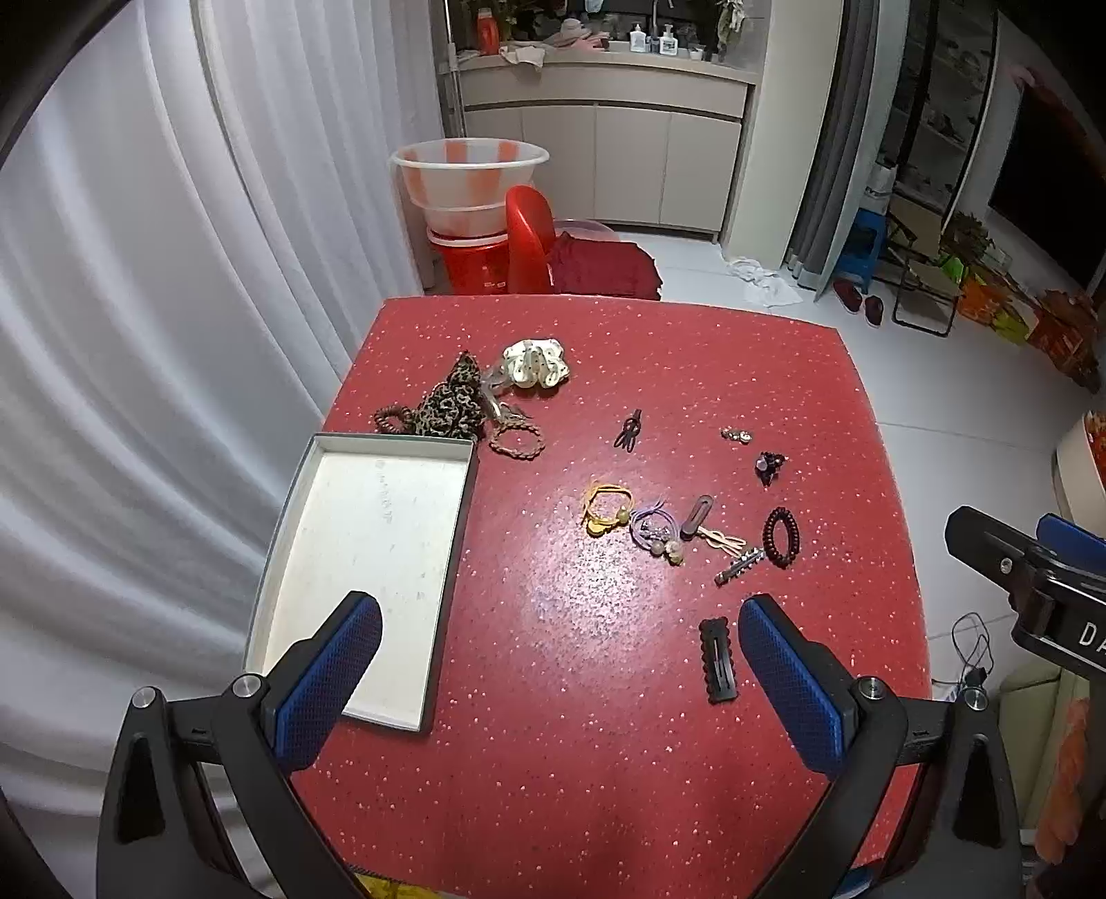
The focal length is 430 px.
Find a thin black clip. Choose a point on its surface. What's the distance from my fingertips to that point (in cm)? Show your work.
Where the fingertips would meet: pixel (556, 583), depth ≈ 13.1 cm
Thin black clip: pixel (631, 426), depth ≈ 48.2 cm
Ahead = object depth - fingertip depth = 48.2 - 13.1 = 35.1 cm
Right of the fingertips ≈ 8.5 cm
Down from the fingertips ≈ -8.7 cm
Total distance = √(ahead² + right² + down²) = √(35.1² + 8.5² + (-8.7)²) = 37.1 cm
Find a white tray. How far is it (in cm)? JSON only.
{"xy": [374, 513], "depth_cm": 43.2}
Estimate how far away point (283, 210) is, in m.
0.509
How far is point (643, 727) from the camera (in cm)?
32.3
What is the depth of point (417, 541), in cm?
41.6
